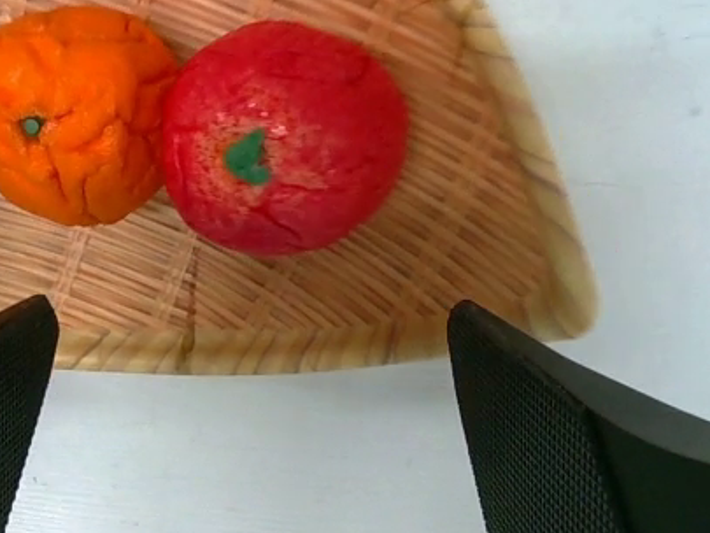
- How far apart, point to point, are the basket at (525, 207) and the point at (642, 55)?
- 72 mm.
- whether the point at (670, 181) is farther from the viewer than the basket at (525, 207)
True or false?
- True.
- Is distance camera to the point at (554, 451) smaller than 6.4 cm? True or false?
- False.
